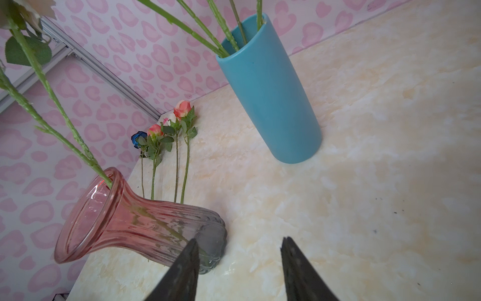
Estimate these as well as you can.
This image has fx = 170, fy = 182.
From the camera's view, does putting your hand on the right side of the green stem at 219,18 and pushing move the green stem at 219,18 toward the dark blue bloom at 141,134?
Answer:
yes
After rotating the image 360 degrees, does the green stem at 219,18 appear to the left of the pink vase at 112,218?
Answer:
no
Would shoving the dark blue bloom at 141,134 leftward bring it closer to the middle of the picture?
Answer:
no
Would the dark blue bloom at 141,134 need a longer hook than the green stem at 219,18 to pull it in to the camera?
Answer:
yes
